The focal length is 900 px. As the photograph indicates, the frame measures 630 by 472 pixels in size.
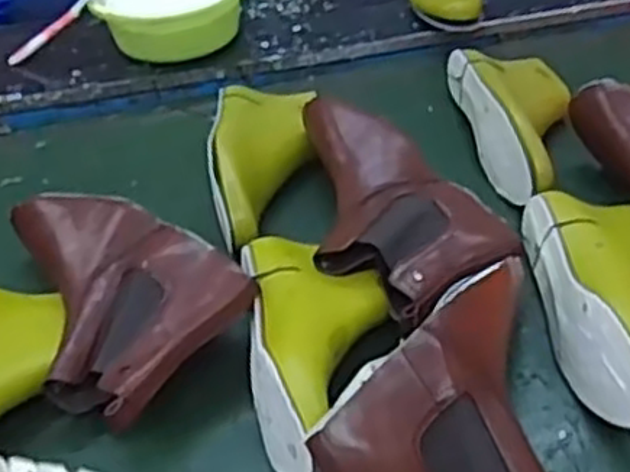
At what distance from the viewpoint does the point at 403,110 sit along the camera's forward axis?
1046 mm

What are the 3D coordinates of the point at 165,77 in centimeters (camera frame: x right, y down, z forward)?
(-17.7, -19.4, 111.7)

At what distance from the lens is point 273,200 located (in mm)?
927

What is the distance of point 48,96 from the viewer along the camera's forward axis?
1.093 metres

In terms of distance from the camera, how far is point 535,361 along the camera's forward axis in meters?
0.745

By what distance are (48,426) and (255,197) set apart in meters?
0.280

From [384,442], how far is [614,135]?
44.6 centimetres

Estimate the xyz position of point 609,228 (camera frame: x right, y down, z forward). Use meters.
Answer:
(0.258, -0.007, 0.771)

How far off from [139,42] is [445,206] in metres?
0.492

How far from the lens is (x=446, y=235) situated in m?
0.789

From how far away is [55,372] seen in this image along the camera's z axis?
28.95 inches

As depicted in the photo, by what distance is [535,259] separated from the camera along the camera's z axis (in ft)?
2.609

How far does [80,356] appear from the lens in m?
0.740

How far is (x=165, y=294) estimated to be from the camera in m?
0.755

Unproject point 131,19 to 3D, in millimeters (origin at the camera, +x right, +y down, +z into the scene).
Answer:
(-217, -261, 1106)
